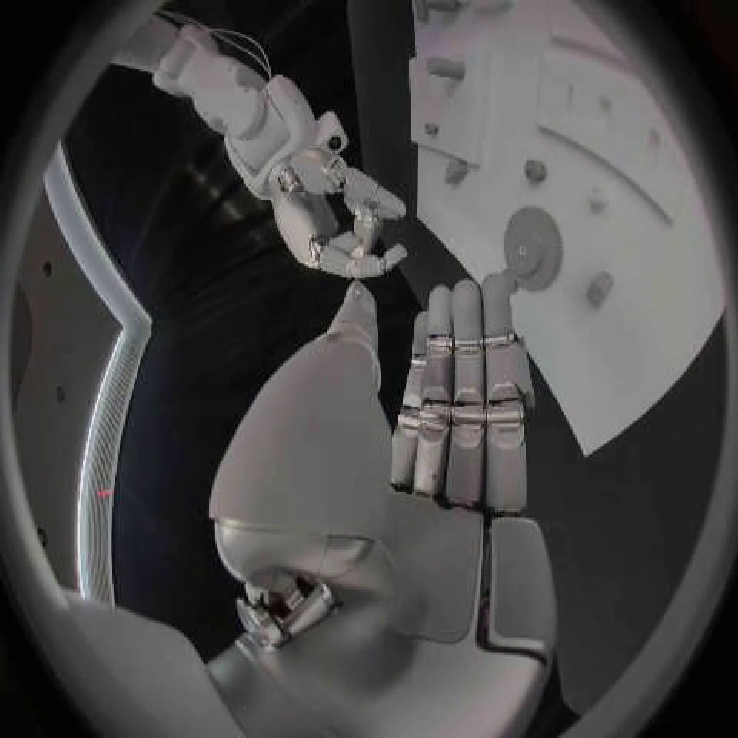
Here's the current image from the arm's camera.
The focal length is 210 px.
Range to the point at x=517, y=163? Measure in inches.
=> 5.2 inches.
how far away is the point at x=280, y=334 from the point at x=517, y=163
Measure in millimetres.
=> Somewhere around 908 millimetres.
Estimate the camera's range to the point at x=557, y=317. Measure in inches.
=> 5.7 inches from the camera.
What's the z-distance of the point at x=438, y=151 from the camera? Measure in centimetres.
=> I'd say 23.4 centimetres.
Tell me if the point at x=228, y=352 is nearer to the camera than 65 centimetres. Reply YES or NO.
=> NO
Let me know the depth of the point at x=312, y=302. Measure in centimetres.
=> It's about 93.3 centimetres away.
